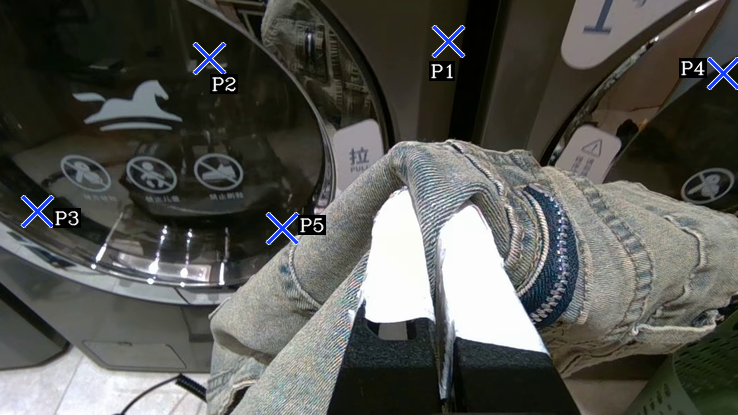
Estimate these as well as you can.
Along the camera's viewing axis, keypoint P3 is 557 millimetres out.
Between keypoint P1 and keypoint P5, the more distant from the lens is keypoint P5.
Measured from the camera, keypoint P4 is 389 millimetres away.
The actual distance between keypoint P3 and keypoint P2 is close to 321 millimetres.
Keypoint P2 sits 423 millimetres from the camera.
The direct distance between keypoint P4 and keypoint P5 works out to 498 millimetres.
